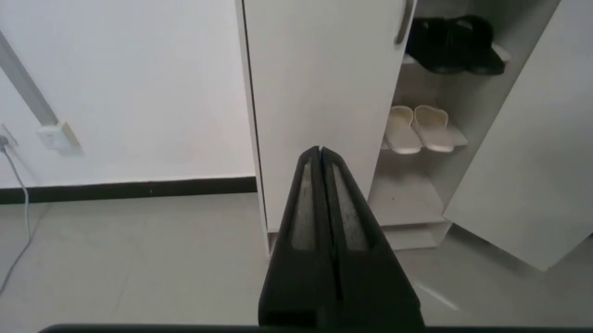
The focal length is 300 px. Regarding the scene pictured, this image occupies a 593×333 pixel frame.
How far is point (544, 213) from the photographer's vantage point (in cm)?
61.5

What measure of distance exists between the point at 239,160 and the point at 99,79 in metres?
0.407

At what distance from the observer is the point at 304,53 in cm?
44.5

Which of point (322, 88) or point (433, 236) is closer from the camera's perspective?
point (322, 88)

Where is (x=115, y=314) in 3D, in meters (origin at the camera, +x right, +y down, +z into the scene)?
(-0.439, 0.357, 0.748)

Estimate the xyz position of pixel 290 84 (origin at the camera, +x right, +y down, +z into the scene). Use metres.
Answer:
(-0.005, -0.133, 0.476)

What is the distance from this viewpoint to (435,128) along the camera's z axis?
709 millimetres

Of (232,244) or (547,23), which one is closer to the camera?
(547,23)

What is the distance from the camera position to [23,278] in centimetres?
81.9

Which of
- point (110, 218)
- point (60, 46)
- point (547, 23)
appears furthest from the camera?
point (110, 218)

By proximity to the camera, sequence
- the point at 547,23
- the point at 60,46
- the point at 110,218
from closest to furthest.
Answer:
the point at 547,23
the point at 60,46
the point at 110,218

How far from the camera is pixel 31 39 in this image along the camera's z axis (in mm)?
670

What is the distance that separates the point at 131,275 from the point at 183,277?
144 millimetres

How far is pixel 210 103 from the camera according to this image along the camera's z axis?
79.4 cm

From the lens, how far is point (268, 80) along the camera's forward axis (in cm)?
46.6

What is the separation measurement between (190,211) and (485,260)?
881mm

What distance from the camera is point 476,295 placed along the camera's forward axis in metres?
0.786

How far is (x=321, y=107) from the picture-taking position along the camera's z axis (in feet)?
1.682

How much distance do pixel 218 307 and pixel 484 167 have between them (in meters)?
0.697

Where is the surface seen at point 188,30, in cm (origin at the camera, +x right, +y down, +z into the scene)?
(-23.2, -30.8, 67.3)

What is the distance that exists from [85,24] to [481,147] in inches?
34.49

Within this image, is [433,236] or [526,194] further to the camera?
[433,236]

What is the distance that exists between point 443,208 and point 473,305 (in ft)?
0.832
